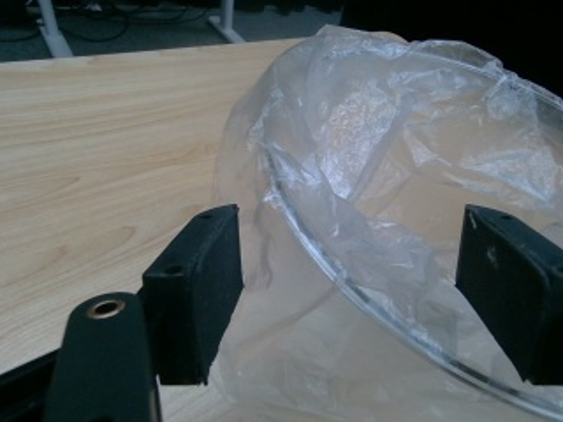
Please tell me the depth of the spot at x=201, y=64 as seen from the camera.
44.4 cm.
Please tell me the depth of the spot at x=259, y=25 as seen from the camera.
207.3 cm.
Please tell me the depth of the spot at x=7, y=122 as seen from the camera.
32.5 cm.
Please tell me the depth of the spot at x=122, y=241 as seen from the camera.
26.6 cm.
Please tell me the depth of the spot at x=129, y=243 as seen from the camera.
26.6 cm.
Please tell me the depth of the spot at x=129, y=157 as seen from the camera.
32.1 cm.
